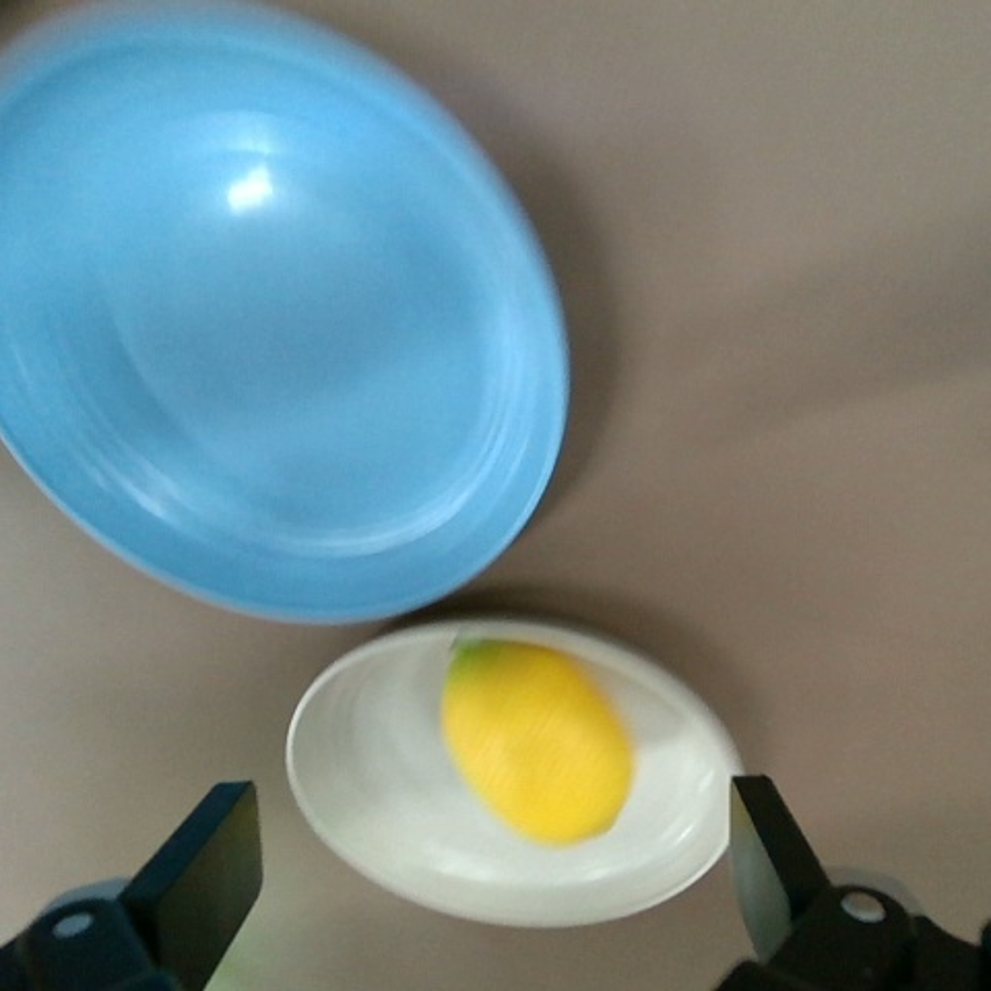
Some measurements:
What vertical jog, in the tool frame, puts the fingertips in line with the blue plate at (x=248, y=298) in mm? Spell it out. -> One hundred twelve millimetres up
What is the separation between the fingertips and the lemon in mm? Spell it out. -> One hundred thirty-six millimetres
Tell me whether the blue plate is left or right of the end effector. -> Left
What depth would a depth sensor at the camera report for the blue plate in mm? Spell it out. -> Two hundred fifty-three millimetres
